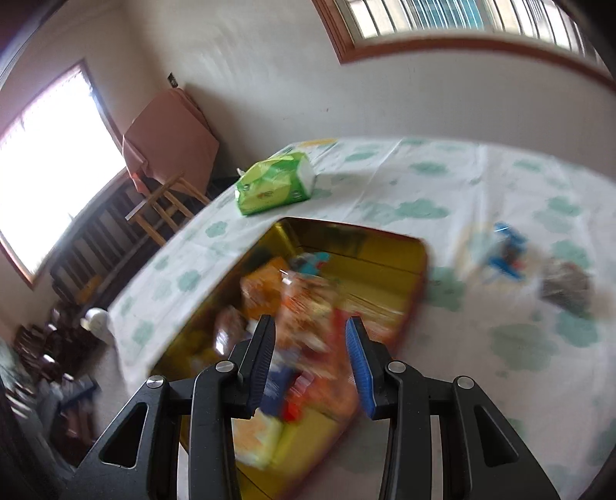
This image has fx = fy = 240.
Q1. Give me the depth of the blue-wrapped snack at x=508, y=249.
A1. 16.6 centimeters.

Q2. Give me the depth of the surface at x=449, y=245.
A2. 21.9 centimeters.

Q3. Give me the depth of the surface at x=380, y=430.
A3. 13.1 centimeters.

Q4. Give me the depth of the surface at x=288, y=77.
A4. 111.5 centimeters.

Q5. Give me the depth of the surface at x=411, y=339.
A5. 17.2 centimeters.

